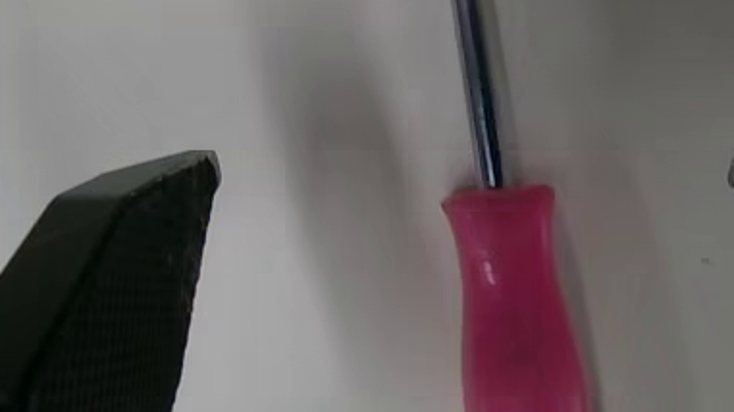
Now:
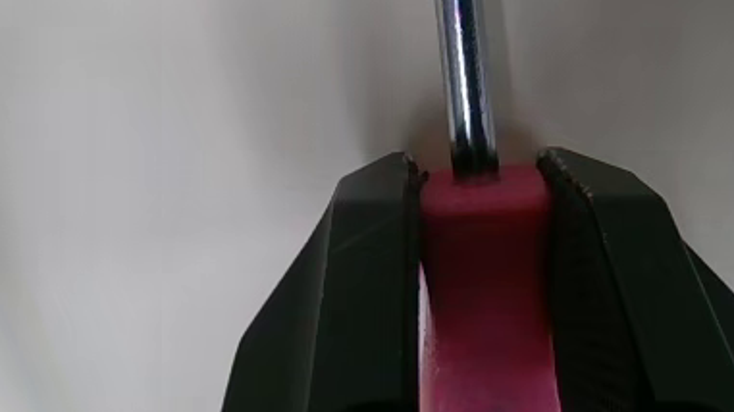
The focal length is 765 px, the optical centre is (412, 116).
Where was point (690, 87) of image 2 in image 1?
[630, 111]
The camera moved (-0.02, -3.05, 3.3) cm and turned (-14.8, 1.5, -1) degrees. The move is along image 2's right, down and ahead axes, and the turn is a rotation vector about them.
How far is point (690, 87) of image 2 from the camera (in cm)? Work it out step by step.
Match in image 1: (630, 111)
Lens distortion: small
Corrected for the turn = (630, 111) rotated by (14.8, -1.5, 1) degrees = (617, -87)
Shift in y = -87 - 87 = -174 px
Pixels from centre = -87 - 116 = -203 px
Depth = (focal length · move down - pixels from centre · move ahead) / shift = (765 · (-3.05) - (-203) · 3.3) / (-174) = (-2333.25 - (-669.9)) / (-174) = -1663.35 / (-174) = 9.6 cm
